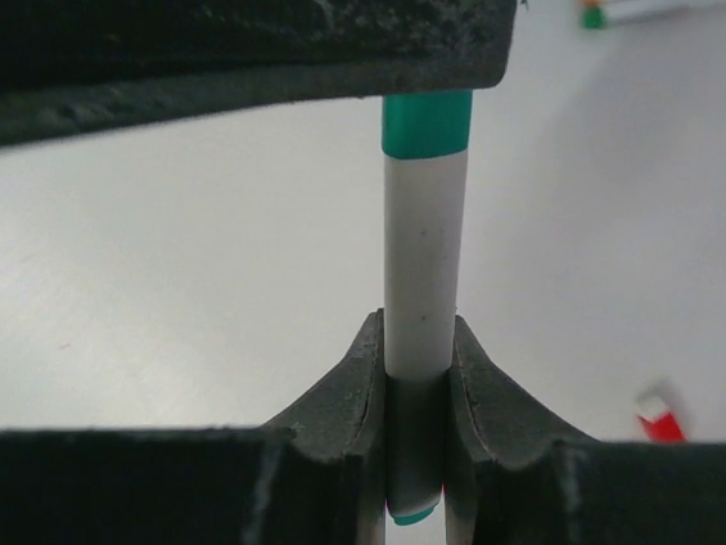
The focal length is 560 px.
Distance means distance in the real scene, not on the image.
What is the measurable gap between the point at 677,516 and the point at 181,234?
244 mm

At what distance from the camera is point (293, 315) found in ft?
0.83

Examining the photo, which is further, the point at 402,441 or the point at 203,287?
the point at 203,287

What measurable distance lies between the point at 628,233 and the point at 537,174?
54 mm

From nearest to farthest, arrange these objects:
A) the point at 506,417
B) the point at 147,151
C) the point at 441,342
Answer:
1. the point at 506,417
2. the point at 441,342
3. the point at 147,151

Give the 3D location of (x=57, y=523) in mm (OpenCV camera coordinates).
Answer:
(-17, 14, 33)

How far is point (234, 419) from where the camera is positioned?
256 millimetres

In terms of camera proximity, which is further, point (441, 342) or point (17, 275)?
point (17, 275)

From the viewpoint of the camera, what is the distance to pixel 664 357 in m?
0.26

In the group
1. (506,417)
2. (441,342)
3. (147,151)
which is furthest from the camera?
(147,151)

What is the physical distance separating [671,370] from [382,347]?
8.29 inches

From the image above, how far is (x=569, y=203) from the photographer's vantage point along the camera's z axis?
254 mm

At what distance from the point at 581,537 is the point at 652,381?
264 mm

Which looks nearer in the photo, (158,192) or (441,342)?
(441,342)

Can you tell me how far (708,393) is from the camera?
0.26 meters

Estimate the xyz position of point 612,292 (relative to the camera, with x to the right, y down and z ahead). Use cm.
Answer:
(12.1, 1.0, 25.7)

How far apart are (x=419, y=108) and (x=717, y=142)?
0.25 m

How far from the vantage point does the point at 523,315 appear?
256mm

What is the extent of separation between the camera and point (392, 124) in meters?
0.08

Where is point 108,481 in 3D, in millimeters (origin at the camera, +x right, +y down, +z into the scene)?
(-15, 12, 35)

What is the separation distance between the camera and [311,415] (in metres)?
0.08

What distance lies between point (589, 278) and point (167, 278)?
0.19m

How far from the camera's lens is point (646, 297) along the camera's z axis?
10.12 inches
